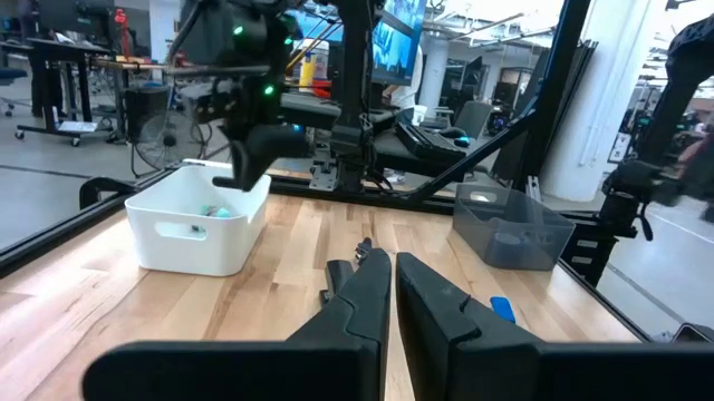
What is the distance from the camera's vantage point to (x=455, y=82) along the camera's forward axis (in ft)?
13.055

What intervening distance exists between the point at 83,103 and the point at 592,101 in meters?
4.806

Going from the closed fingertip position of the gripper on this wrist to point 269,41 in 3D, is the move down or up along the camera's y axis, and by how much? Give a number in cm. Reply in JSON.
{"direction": "up", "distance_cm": 19.6}

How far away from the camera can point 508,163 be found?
823 mm

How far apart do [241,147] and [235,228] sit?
0.324 feet

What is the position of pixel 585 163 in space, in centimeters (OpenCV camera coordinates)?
(229.2, -41.5, 365.0)

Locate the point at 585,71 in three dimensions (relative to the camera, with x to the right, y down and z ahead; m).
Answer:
(2.250, -1.323, 3.576)

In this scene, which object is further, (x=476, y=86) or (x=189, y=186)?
(x=476, y=86)

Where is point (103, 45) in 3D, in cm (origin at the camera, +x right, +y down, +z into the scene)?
(-224.1, -138.7, 311.4)

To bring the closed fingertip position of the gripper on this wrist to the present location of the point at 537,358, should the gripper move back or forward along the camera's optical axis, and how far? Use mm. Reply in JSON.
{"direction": "back", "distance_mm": 73}

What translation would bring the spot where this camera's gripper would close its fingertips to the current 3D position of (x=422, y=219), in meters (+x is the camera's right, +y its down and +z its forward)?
(0.110, 0.012, 0.591)

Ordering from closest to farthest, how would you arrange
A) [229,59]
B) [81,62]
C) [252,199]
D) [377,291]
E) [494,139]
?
[377,291]
[229,59]
[252,199]
[494,139]
[81,62]

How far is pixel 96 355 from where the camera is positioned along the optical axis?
0.310m

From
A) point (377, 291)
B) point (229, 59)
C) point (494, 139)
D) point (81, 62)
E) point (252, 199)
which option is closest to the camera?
point (377, 291)

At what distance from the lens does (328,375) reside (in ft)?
0.118

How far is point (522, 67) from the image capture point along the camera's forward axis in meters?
3.902

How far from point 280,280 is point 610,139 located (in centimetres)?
412.3

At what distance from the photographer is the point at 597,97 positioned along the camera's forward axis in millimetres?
3486

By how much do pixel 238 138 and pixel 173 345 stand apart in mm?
433

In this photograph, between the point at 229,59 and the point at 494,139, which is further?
the point at 494,139

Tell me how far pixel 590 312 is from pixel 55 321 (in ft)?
2.069

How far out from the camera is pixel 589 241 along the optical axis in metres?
0.829

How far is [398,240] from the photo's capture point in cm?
60.9

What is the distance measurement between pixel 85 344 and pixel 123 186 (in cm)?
33.5

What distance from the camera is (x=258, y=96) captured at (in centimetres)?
41.6

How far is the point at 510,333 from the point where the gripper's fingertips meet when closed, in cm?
5.2

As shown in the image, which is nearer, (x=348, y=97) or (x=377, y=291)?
(x=377, y=291)
